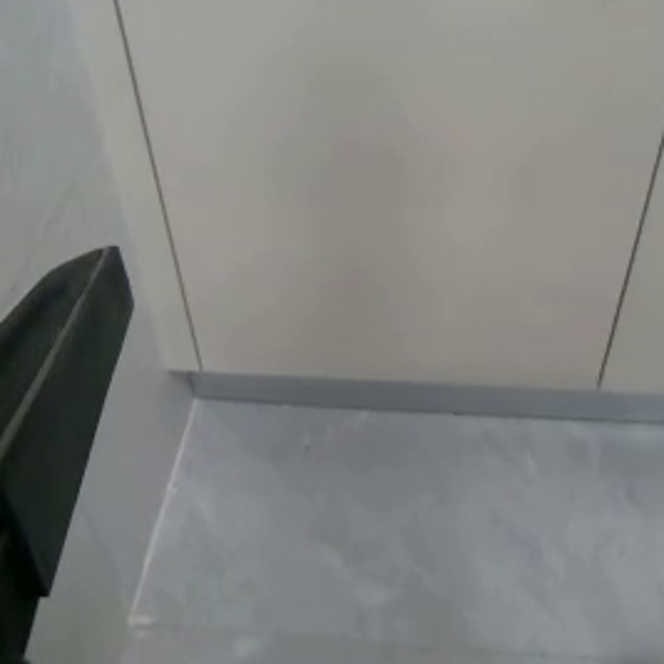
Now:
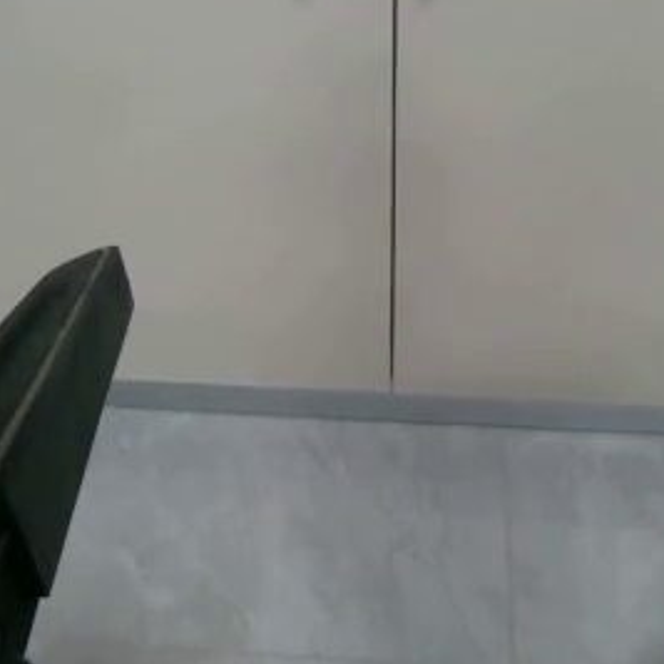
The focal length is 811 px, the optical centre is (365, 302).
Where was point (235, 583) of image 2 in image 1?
[445, 581]
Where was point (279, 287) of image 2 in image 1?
[509, 283]
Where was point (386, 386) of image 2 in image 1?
[590, 385]
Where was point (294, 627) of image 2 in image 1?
[513, 625]
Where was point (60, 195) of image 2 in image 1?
[308, 190]
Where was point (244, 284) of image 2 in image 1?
[474, 281]
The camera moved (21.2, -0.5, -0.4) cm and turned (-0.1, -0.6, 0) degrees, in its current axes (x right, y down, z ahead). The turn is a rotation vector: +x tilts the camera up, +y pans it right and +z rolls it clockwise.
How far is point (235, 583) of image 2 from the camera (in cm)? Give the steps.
Match in image 1: (445, 581)
Lens distortion: small
With the camera's turn undone = (445, 581) rotated by (0.1, 0.6, 0) degrees = (454, 580)
Shift in x = 454 - 235 = 219 px
Pixels from centre = 454 - 365 = 89 px
Depth = (focal length · move right - pixels from centre · move ahead) / shift = (811 · 21.2 - 89 · (-0.4)) / 219 = (17193.2 - (-35.6)) / 219 = 17228.8 / 219 = 78.7 cm
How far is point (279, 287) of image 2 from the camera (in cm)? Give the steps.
Match in image 1: (509, 283)
Lens distortion: small
With the camera's turn undone = (509, 283) rotated by (0.1, 0.6, 0) degrees = (518, 282)
Shift in x = 518 - 279 = 239 px
Pixels from centre = 518 - 365 = 153 px
Depth = (focal length · move right - pixels from centre · move ahead) / shift = (811 · 21.2 - 153 · (-0.4)) / 239 = (17193.2 - (-61.2)) / 239 = 17254.4 / 239 = 72.2 cm
